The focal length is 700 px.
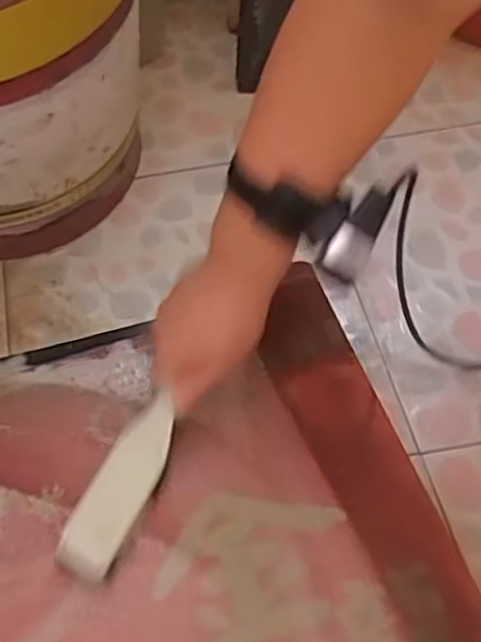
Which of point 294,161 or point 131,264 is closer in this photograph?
point 294,161

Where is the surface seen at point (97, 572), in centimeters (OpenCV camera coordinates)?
(-9.9, 16.6, 48.9)

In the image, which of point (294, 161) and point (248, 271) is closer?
point (294, 161)

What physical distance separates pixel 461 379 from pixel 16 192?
383 millimetres

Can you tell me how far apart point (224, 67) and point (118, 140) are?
230 mm

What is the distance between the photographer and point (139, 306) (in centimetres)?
60.7

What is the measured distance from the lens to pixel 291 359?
1.831 ft

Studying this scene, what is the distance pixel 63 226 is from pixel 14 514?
243mm

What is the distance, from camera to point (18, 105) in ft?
1.474

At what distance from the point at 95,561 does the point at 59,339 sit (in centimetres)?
18.3

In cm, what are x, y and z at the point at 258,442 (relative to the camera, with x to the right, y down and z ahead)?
(0.9, 8.6, 54.6)

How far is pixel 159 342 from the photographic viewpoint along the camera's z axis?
51.7cm

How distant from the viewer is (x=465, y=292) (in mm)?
637

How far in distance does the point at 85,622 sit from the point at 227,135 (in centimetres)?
45.4

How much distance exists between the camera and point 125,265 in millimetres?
630

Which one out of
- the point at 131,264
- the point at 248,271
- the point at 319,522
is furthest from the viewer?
the point at 131,264

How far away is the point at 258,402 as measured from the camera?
552mm

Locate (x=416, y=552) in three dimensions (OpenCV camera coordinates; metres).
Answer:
(0.111, 0.148, 0.515)

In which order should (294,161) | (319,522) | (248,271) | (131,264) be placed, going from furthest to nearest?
(131,264)
(319,522)
(248,271)
(294,161)

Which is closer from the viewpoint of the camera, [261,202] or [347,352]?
[261,202]

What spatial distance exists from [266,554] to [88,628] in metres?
0.131

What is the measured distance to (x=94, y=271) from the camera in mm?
624

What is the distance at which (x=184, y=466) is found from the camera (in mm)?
536
